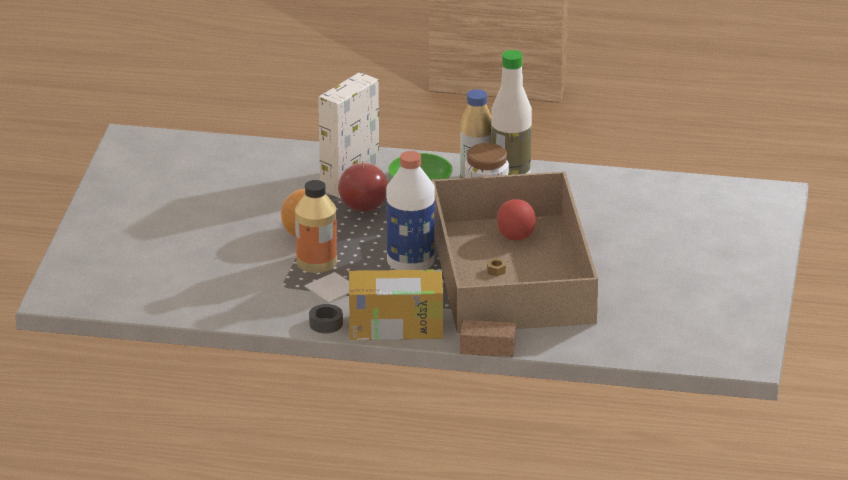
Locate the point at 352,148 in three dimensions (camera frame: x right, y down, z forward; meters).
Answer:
(-0.107, -0.137, 5.297)

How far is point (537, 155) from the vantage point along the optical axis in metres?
7.23

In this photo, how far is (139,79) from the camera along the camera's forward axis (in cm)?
750.4

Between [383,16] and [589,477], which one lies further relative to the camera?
[383,16]

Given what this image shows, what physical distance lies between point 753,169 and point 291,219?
7.182ft

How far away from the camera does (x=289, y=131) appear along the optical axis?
731.6 cm

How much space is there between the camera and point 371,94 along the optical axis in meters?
5.29

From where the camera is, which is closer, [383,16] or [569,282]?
[569,282]

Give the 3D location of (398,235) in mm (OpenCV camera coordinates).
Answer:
(-37, -6, 5108)

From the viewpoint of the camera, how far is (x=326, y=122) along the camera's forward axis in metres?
5.26

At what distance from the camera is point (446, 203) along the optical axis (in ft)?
17.16

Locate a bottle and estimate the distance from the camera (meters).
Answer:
(513, 115), 5.237 meters

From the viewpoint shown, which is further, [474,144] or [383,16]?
[383,16]

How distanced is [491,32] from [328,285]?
91.49 inches

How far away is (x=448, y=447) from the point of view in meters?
6.35

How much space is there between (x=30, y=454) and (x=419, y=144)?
1.30 metres

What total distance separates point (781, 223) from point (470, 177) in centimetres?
46.8

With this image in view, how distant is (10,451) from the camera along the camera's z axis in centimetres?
633.9
